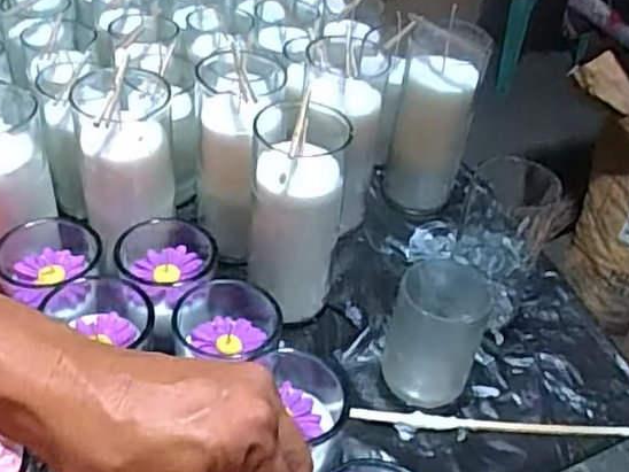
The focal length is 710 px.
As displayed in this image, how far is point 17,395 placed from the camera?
278mm

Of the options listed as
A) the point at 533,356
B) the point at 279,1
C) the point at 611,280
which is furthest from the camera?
the point at 611,280

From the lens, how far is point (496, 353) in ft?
1.947

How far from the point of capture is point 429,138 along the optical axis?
70.0 centimetres

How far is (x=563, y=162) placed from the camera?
186.3 cm

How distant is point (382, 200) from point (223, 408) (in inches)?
17.77

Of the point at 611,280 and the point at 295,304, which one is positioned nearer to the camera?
the point at 295,304

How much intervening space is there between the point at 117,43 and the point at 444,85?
12.17 inches

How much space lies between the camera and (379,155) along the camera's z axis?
2.481 feet

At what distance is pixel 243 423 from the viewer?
286 mm

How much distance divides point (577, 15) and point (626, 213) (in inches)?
17.15

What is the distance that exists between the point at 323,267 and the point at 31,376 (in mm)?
309

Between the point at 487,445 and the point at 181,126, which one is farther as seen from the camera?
the point at 181,126

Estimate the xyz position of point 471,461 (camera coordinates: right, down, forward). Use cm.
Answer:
(11.2, 16.1, 51.5)

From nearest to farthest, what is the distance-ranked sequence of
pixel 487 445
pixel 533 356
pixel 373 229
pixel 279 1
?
pixel 487 445 < pixel 533 356 < pixel 373 229 < pixel 279 1

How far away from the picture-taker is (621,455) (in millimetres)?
1420

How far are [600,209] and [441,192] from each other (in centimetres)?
103.9

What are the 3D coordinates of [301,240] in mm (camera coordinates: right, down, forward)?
(-10, 3, 543)

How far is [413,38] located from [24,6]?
396 mm

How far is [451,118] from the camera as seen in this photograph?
68.1cm

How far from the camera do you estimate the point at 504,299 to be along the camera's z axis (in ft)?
2.096

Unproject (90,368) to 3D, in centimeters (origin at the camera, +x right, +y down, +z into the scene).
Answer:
(-9.3, 5.4, 29.3)

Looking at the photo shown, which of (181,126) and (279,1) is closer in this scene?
(181,126)
